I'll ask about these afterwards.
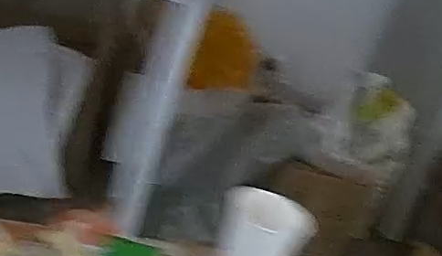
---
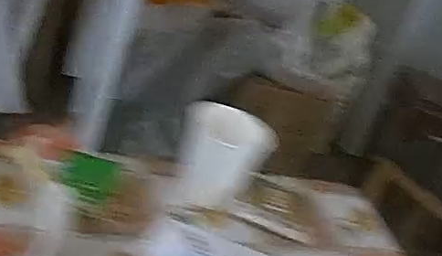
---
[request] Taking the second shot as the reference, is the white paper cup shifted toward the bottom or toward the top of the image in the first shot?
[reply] Toward the bottom.
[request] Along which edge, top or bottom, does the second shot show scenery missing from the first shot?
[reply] Bottom.
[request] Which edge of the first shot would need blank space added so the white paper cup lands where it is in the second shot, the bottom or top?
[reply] Bottom.
